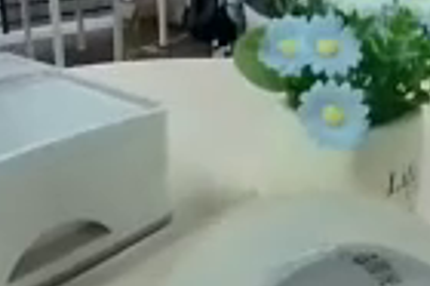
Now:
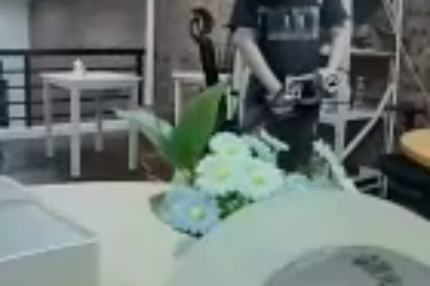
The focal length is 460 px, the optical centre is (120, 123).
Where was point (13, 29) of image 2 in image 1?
out of view
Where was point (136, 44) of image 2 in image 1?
out of view
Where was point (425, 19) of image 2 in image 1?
out of view
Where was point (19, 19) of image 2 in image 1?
out of view
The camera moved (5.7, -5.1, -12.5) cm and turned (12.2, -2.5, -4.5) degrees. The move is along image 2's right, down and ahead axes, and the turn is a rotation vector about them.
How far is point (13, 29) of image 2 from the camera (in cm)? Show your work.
In image 1: out of view, so can't triangulate
Estimated depth: about 564.1 cm
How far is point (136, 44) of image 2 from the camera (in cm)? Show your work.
In image 1: out of view, so can't triangulate
Estimated depth: about 532.7 cm
